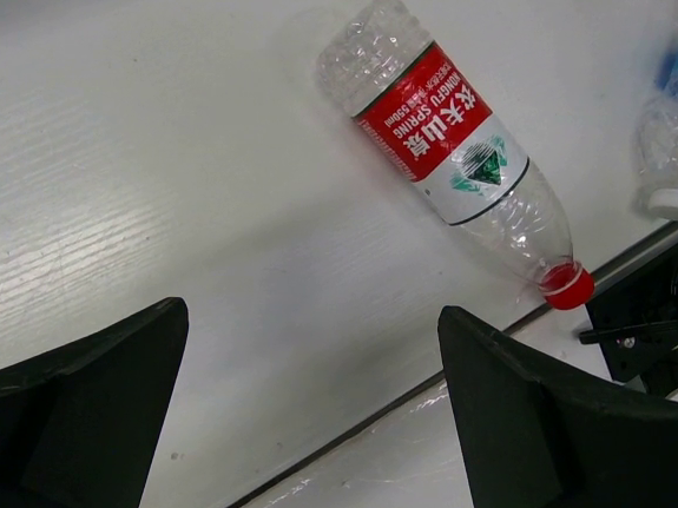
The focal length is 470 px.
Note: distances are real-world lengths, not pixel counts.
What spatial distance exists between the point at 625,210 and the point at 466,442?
0.327 m

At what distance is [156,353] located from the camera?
124 millimetres

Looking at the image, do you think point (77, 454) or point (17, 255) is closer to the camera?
point (77, 454)

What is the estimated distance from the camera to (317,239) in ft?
0.952

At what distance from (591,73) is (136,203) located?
34.2cm

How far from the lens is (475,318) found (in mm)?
128

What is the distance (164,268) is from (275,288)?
6.5cm

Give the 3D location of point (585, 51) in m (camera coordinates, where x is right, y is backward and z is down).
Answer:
(0.188, -0.356, -0.155)

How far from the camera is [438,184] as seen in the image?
0.268 metres

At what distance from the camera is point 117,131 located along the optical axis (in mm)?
254

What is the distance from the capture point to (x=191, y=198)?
0.267m

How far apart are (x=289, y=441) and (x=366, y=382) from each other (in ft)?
0.199

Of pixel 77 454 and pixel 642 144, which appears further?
pixel 642 144

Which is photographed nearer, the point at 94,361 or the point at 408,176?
the point at 94,361

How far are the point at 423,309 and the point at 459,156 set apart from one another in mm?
108

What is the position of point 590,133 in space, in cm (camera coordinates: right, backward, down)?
(19.3, -35.8, -9.2)

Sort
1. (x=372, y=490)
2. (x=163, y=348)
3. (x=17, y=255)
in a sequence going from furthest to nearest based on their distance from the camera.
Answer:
(x=372, y=490)
(x=17, y=255)
(x=163, y=348)

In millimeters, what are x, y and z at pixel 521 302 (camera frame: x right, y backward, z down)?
(133, -339, 35)

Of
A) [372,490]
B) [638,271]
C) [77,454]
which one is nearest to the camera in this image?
[77,454]

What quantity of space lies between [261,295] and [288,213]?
52mm

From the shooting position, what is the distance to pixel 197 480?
0.267 metres

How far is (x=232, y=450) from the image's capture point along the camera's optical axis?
27.4 centimetres

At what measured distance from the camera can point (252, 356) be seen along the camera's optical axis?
278mm
